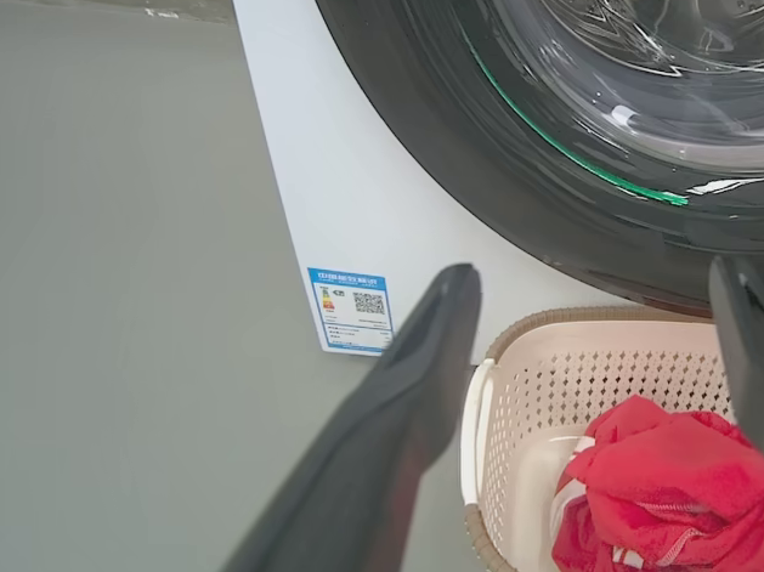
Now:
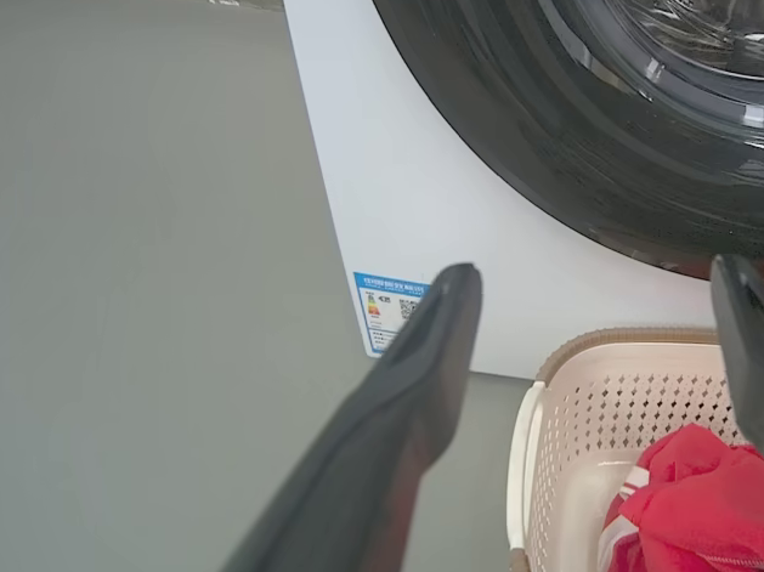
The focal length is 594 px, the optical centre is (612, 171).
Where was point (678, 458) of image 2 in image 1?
[620, 424]
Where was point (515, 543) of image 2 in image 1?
[469, 501]
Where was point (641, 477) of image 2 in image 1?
[588, 444]
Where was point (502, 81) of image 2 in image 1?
[444, 84]
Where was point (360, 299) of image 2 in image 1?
[314, 294]
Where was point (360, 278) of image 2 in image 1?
[314, 274]
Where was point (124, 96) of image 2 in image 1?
[63, 111]
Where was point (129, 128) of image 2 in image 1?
[70, 142]
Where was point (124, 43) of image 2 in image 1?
[60, 57]
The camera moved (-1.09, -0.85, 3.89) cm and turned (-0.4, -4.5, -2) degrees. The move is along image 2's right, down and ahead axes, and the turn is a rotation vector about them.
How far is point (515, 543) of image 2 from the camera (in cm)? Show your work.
Match in image 1: (469, 501)
Lens distortion: small
With the camera's turn undone = (469, 501) rotated by (0.4, 4.5, 2) degrees = (507, 486)
Parallax in y = 486 - 543 = -57 px
Pixels from centre = 486 - 171 = 315 px
Depth = (focal length * move down - pixels from centre * move ahead) / parallax = (594 * (-0.85) - 315 * 3.89) / (-57) = (-504.9 - 1225.35) / (-57) = -1730.25 / (-57) = 30.4 cm
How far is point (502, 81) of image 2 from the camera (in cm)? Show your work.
Match in image 1: (444, 84)
Lens distortion: small
With the camera's turn undone = (444, 84) rotated by (0.4, 4.5, 2) degrees = (496, 77)
Parallax in x = 496 - 502 = -6 px, too small to triangulate
Depth ~ 30.4 cm
